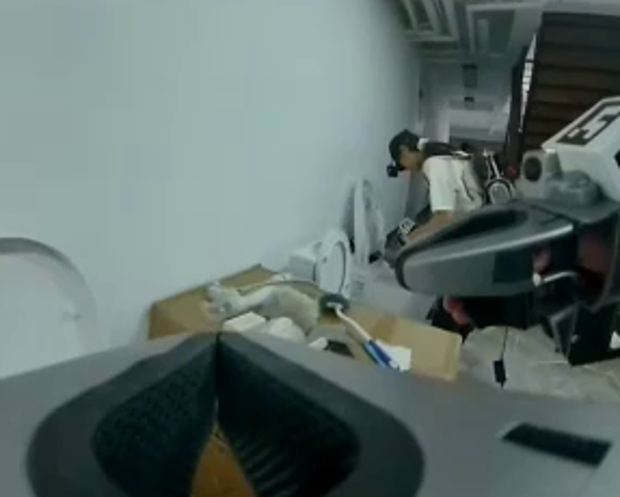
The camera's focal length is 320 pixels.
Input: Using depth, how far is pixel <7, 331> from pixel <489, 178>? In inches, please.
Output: 70.5 inches
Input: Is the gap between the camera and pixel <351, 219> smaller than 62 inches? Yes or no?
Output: no
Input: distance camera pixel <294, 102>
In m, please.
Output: 1.331 metres
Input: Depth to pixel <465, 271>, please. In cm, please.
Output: 17.7 centimetres
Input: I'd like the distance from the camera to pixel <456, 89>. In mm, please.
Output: 4389 millimetres
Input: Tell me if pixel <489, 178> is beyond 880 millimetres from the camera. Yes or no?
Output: yes
